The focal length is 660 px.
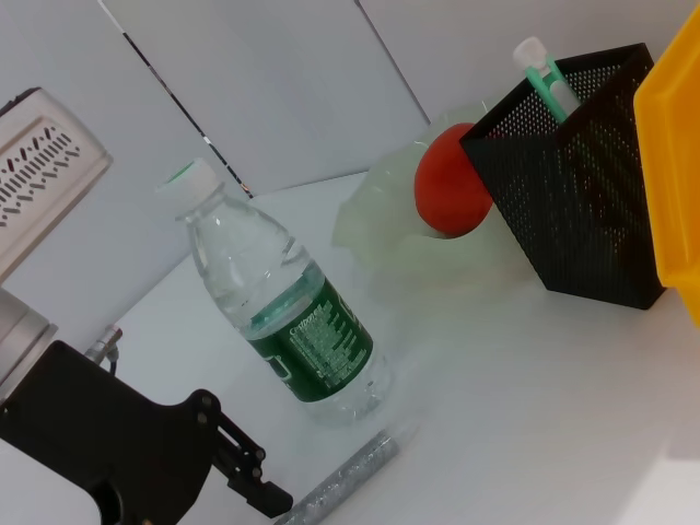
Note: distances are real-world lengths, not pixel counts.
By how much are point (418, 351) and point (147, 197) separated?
1.984 feet

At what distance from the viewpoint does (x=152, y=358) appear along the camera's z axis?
69.2 cm

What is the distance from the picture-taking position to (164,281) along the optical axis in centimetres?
89.6

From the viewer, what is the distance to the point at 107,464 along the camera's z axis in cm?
27.0

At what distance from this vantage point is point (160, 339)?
0.726 m

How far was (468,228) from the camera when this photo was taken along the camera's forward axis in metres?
0.486

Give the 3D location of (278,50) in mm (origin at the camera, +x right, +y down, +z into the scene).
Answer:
(-86, -233, 728)

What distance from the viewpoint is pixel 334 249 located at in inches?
25.35

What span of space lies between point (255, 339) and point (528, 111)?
0.652ft

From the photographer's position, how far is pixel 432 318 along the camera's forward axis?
1.454ft

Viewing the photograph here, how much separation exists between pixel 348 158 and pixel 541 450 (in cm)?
53.6

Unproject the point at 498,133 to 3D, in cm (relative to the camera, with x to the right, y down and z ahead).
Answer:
(7.7, -7.1, 36.3)

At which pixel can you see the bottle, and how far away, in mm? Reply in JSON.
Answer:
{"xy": [279, 307], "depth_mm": 363}

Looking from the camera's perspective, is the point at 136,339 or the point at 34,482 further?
the point at 136,339

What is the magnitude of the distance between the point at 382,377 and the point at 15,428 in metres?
0.207

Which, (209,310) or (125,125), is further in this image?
(125,125)

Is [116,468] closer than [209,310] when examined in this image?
Yes

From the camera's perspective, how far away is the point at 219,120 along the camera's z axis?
0.904 meters
